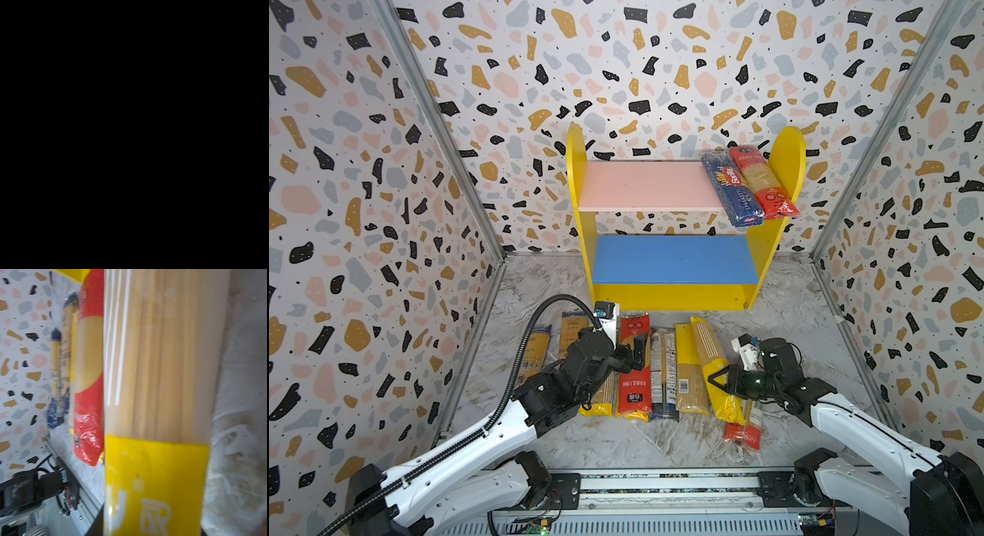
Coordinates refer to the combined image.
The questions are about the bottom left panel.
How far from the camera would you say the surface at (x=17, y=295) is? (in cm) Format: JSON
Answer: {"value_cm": 61.5}
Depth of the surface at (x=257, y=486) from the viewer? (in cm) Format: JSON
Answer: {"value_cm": 11.4}
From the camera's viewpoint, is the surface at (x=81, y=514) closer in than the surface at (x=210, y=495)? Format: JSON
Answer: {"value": false}
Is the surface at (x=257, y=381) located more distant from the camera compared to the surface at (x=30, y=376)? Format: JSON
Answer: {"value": false}
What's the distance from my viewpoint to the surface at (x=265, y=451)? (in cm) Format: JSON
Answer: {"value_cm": 11.0}
